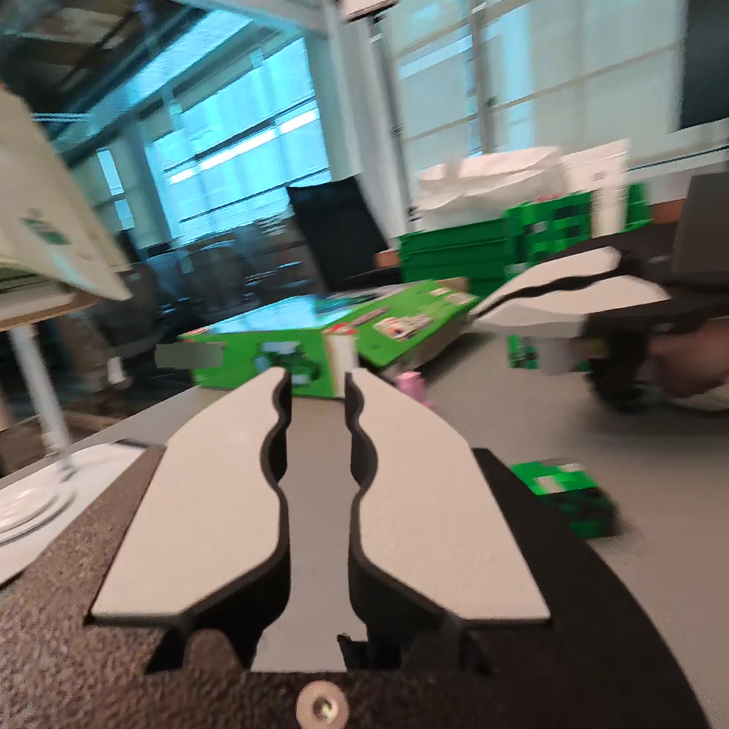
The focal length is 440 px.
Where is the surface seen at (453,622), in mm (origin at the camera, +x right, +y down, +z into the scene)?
(12, 37, 61)

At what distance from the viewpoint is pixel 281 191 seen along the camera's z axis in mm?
5125

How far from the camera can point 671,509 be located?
0.746 ft

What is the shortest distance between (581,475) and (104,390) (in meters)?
3.89

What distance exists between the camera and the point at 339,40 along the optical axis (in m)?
4.09

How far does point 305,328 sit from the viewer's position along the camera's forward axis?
0.44 m

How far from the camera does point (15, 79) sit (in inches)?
162.87

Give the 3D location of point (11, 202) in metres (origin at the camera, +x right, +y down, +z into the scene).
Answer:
(-0.268, -0.121, 0.316)

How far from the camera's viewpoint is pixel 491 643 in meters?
0.06

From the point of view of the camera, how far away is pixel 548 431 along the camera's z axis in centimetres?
31.9

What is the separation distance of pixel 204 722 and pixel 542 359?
0.28 m

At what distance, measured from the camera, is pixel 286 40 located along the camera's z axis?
441.0cm

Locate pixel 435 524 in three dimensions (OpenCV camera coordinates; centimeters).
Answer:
(1.2, 2.9, 7.6)

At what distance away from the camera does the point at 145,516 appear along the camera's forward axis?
72 mm

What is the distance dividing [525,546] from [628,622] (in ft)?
0.05

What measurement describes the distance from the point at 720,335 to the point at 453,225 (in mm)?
448

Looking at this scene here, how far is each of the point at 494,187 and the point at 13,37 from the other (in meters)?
5.09

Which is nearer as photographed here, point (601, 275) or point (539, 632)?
point (539, 632)

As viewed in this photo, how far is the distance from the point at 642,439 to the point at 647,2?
14.039 ft
